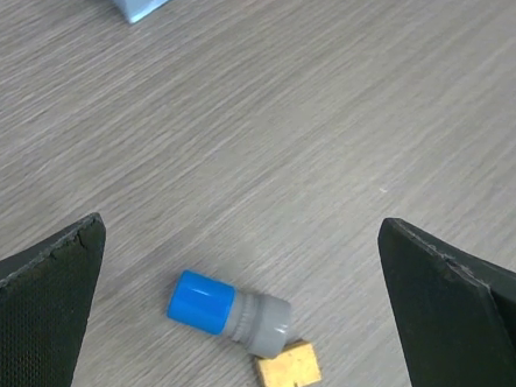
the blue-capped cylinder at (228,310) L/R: Left.
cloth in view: 0.
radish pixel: Radish not visible.
